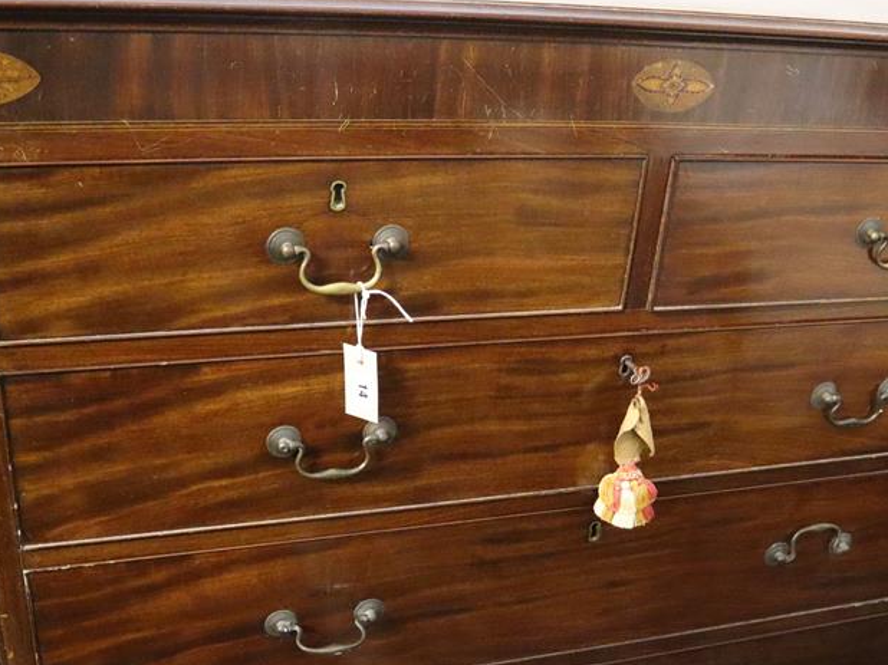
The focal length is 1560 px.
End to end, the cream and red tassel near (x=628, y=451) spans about 0.17 m.
